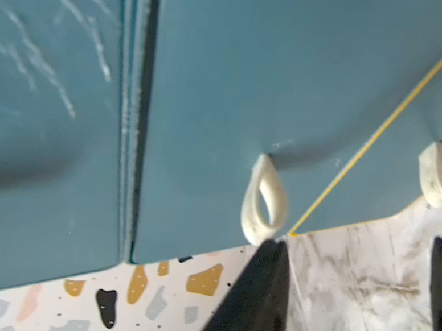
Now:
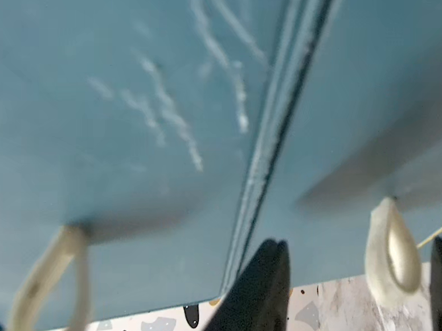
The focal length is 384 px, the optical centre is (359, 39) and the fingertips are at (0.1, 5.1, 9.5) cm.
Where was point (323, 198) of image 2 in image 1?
[201, 154]
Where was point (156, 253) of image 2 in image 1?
[47, 209]
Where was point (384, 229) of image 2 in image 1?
[257, 180]
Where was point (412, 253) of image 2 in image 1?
[279, 199]
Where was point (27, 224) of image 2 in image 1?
out of view
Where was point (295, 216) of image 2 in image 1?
[178, 171]
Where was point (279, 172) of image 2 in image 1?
[151, 124]
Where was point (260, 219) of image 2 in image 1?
[145, 173]
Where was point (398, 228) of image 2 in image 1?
[270, 178]
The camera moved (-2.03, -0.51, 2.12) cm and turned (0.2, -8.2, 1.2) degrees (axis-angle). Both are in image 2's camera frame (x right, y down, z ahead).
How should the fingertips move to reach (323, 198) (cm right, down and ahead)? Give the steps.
In image 1: (201, 154)
Lens distortion: small
With the camera's turn undone = (201, 154) rotated by (-0.2, 8.2, -1.2) degrees = (264, 153)
Disparity in x = 264 - 323 = -59 px
Pixels from centre = 264 - 359 = -95 px
Depth = (focal length · move right - pixels from centre · move ahead) / disparity = (384 · (-2.03) - (-95) · 2.12) / (-59) = (-779.52 - (-201.4)) / (-59) = -578.12 / (-59) = 9.8 cm
Right of the camera ≈ -0.9 cm
Down from the camera ≈ 3.8 cm
Offset = (right, down, depth) - fingertips = (-0.9, 3.8, 9.8) - (0.1, 5.1, 9.5) = (-1.0, -1.3, 0.3) cm
Between the fingers? maybe
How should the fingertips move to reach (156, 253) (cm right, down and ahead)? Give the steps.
In image 1: (47, 209)
Lens distortion: small
With the camera's turn undone = (47, 209) rotated by (-0.2, 8.2, -1.2) degrees = (132, 200)
Disparity in y = 200 - 253 = -53 px
Pixels from centre = 200 - 39 = 161 px
Depth = (focal length · move down - pixels from centre · move ahead) / disparity = (384 · (-0.51) - 161 · 2.12) / (-53) = (-195.84 - 341.32) / (-53) = -537.16 / (-53) = 10.1 cm
Right of the camera ≈ -5.3 cm
Down from the camera ≈ 5.3 cm
Offset = (right, down, depth) - fingertips = (-5.3, 5.3, 10.1) - (0.1, 5.1, 9.5) = (-5.4, 0.2, 0.6) cm
Between the fingers? no
